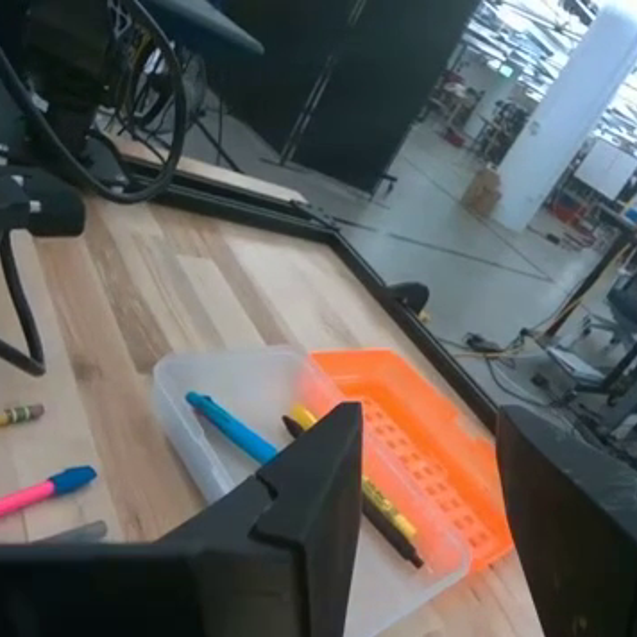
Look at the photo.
Which direction, left or right, would the blue pen at pixel (246, 439) travel in this view if relocated farther from the gripper on the same side? Answer: Left
I want to add a text label beside the blue pen at pixel (246, 439) on its side away from the gripper. Should it go to the right or left of the blue pen at pixel (246, 439)? Answer: Left
